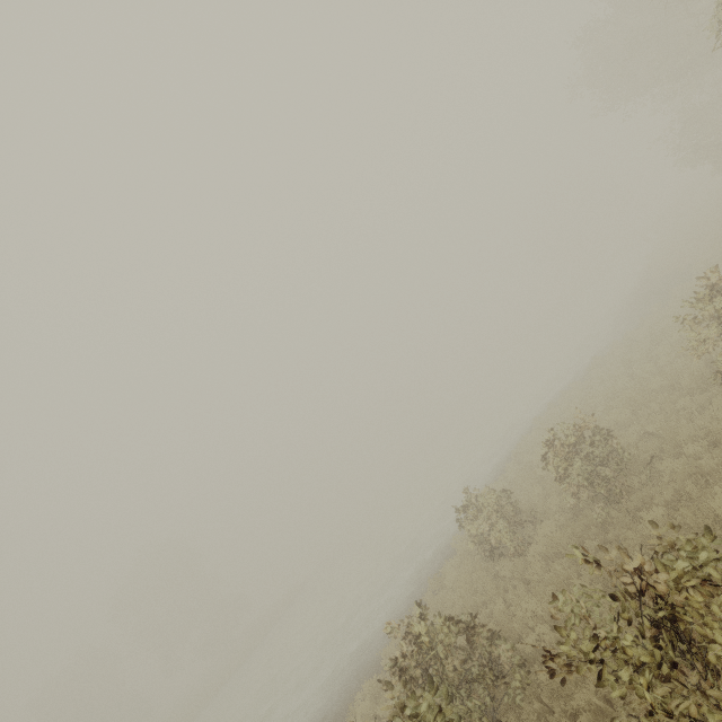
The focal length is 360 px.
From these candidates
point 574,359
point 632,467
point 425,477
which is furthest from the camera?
point 425,477

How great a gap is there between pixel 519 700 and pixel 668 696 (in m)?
4.32

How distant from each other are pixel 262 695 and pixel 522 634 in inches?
833

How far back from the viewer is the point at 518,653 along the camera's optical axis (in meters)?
7.19

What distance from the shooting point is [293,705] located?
1538 centimetres

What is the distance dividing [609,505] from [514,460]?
319 inches

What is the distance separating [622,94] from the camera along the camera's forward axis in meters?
25.1

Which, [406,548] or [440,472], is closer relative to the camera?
[406,548]

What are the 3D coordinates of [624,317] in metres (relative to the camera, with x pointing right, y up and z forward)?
(17.27, 2.85, 23.67)

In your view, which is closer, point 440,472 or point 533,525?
point 533,525

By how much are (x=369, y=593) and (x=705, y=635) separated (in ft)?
65.9

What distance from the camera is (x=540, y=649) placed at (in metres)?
6.75

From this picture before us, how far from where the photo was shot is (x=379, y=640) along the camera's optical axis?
1350 centimetres

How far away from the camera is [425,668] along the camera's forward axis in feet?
18.9

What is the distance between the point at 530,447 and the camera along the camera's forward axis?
1602cm

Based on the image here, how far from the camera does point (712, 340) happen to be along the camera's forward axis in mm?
7133

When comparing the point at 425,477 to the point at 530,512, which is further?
the point at 425,477

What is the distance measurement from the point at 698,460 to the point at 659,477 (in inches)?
47.3

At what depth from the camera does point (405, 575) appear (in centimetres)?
1722

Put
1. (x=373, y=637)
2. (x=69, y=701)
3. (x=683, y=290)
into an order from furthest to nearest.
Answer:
(x=69, y=701), (x=683, y=290), (x=373, y=637)
